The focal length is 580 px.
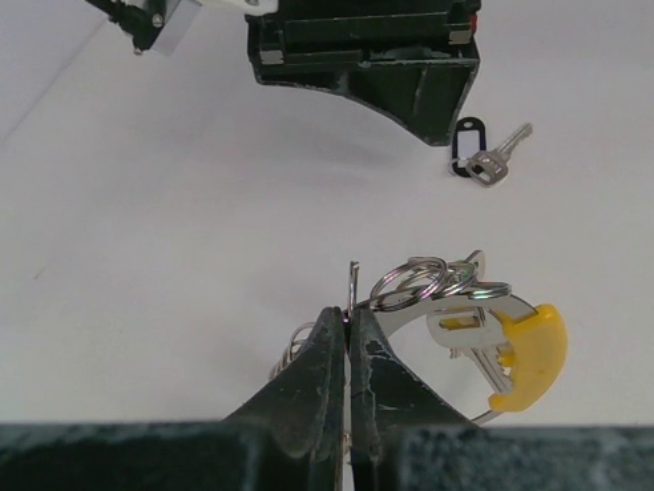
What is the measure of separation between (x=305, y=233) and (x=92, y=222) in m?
0.198

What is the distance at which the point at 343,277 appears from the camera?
363mm

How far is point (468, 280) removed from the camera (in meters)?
0.154

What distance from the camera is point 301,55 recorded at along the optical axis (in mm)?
246

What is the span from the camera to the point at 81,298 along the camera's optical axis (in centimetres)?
44.2

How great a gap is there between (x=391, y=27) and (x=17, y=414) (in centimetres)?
36.4

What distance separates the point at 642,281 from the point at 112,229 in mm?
381

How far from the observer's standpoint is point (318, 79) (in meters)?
0.264

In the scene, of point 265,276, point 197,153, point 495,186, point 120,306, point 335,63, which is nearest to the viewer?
point 335,63

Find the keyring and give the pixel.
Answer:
(453, 298)

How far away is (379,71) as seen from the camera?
0.257 m

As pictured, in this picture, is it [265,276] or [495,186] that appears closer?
[495,186]

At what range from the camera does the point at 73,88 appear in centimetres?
59.2

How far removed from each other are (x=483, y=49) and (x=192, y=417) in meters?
0.321

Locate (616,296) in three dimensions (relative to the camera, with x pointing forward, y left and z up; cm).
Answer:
(29.3, -15.3, -2.7)

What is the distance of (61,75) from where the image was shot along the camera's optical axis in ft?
2.008

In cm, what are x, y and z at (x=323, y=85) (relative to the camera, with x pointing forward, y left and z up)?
(26.5, 0.1, 7.3)

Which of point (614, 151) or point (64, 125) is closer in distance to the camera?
point (614, 151)
